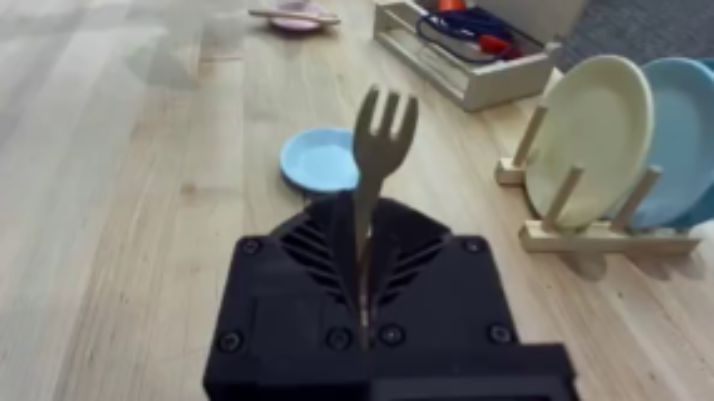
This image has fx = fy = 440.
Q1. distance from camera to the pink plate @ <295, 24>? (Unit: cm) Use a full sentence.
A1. Along the camera's viewing axis, the pink plate @ <295, 24> is 52.1 centimetres out.

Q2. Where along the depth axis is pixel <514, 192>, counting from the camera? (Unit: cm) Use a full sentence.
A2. From where the picture was taken, pixel <514, 192> is about 35.0 centimetres away.

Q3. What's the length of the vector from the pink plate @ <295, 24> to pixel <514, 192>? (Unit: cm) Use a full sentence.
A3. The segment joining the pink plate @ <295, 24> and pixel <514, 192> has a length of 33.3 centimetres.

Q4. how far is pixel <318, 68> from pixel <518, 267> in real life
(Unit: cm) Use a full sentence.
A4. From pixel <518, 267> to pixel <318, 68> it is 29.7 centimetres.

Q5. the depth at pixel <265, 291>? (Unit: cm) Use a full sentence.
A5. From the lens, pixel <265, 291> is about 12.6 centimetres away.

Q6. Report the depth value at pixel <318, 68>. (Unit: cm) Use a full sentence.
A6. Along the camera's viewing axis, pixel <318, 68> is 47.0 centimetres out.

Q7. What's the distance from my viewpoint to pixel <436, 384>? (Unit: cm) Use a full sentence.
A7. Pixel <436, 384> has a depth from the camera of 9.6 centimetres.

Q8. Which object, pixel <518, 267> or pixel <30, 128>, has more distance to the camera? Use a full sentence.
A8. For pixel <518, 267> versus pixel <30, 128>, the deeper object is pixel <30, 128>.

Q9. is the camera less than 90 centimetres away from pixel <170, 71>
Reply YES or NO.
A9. YES

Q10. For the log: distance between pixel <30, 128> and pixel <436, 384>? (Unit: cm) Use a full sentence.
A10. A straight line from pixel <30, 128> to pixel <436, 384> would be 40.7 centimetres long.

